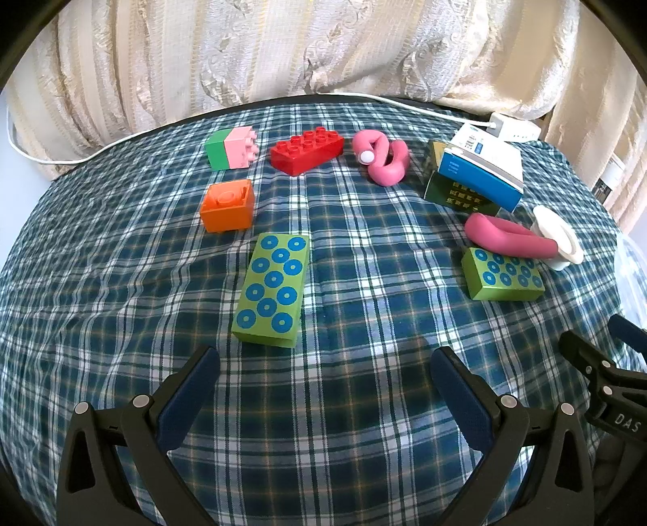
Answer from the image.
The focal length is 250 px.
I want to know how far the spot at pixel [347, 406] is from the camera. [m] 0.097 m or so.
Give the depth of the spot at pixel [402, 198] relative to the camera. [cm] It's about 17.9 cm away.
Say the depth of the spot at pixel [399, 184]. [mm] Somewhere near 191 mm.
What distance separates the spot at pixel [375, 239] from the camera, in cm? It's 15.5 cm away.
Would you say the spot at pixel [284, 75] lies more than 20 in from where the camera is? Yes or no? No.
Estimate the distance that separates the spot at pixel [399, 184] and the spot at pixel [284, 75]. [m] It comes to 0.290 m.
